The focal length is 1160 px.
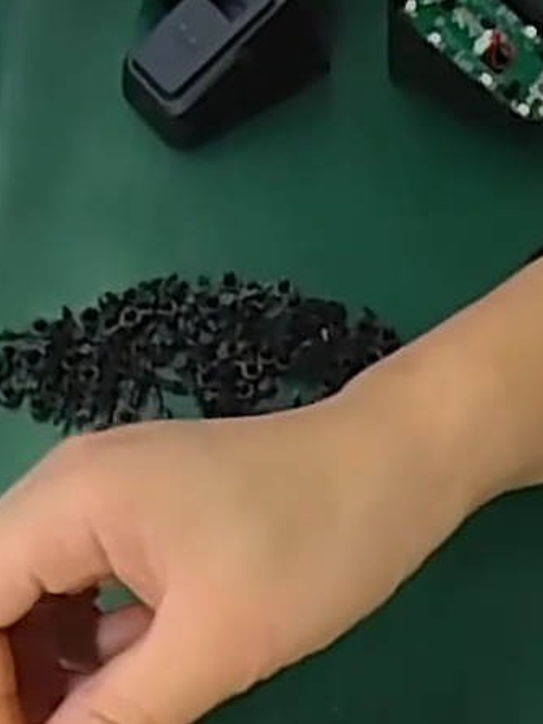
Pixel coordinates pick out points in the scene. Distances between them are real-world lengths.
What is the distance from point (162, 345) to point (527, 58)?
0.510ft

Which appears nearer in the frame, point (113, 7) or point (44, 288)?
point (44, 288)

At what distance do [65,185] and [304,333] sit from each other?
101 millimetres

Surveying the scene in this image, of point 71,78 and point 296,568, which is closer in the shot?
point 296,568

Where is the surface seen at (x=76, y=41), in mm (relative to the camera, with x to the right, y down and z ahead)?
(-70, -116, 422)

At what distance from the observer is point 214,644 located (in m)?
0.233

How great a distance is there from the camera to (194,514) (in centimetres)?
23.0

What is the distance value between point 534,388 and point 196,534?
8.5 cm

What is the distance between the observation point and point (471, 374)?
10.46 inches

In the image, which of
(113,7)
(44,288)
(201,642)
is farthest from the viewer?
(113,7)

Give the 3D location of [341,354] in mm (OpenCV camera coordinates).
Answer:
(22, -2, 356)

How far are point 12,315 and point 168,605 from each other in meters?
0.163

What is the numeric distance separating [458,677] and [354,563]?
0.292 ft

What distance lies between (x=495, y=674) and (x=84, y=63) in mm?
254

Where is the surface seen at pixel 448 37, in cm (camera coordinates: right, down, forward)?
(5.9, -10.7, 38.5)

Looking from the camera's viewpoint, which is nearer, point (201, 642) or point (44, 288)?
point (201, 642)

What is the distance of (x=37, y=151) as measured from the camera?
404mm

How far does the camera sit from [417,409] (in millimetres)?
256

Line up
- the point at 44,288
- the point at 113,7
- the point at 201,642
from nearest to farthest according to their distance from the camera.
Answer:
the point at 201,642 → the point at 44,288 → the point at 113,7

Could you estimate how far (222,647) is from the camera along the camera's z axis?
0.233m

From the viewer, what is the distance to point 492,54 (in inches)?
15.21

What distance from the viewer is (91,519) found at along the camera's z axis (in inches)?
8.96

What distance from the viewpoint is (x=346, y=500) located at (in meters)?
0.240
